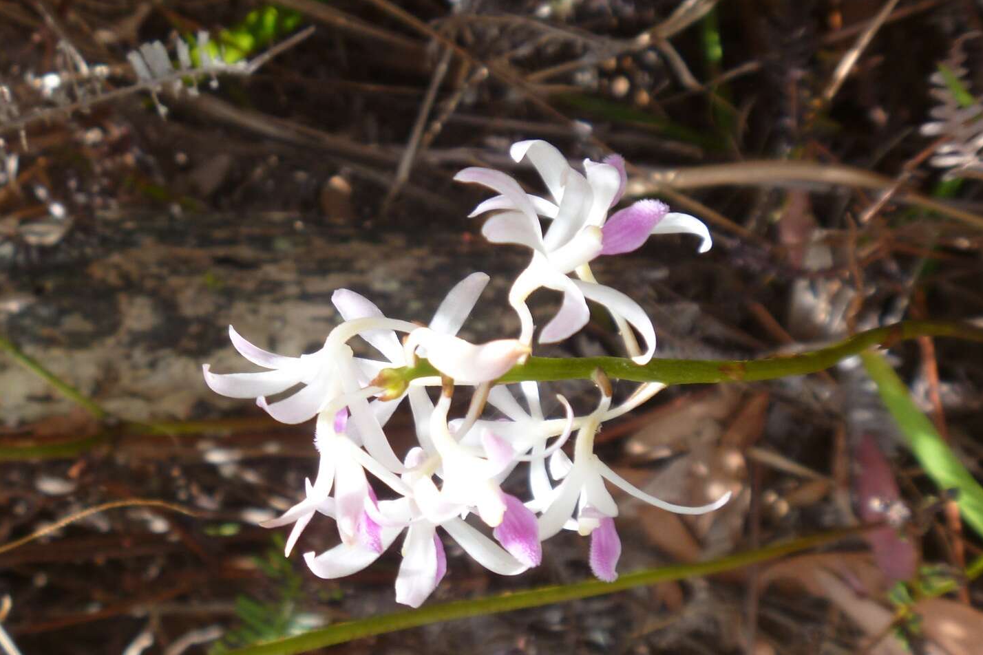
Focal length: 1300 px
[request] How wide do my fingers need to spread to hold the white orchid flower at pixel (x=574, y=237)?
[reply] 2.9 centimeters
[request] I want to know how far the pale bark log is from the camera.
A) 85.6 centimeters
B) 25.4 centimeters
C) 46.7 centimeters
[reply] B
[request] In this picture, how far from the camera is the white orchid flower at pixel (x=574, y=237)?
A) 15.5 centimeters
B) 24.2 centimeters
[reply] A
